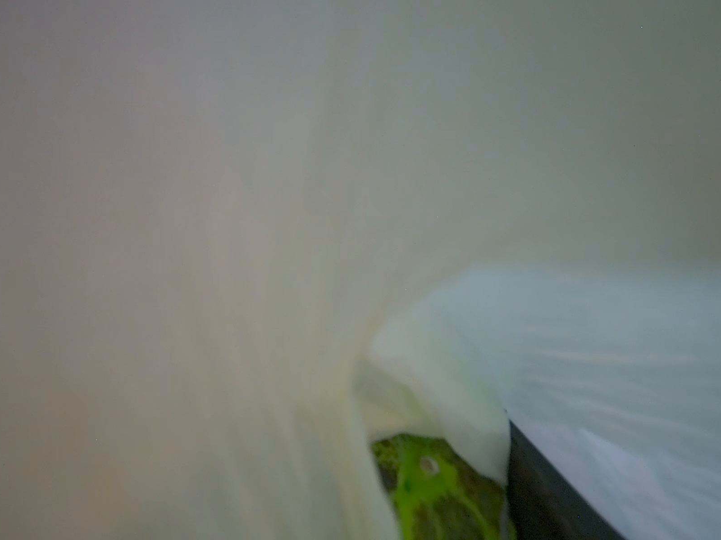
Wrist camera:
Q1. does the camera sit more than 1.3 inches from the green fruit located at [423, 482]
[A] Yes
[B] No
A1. A

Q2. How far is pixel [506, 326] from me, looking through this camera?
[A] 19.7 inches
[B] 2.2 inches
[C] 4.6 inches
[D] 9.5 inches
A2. C

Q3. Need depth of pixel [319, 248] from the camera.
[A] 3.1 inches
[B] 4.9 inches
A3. B

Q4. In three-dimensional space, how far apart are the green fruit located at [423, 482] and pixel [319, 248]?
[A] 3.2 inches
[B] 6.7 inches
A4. A

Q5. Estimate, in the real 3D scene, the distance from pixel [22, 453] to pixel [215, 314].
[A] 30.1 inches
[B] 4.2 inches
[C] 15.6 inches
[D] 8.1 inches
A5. B

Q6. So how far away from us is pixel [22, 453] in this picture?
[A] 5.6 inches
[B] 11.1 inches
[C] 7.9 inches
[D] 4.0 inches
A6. A

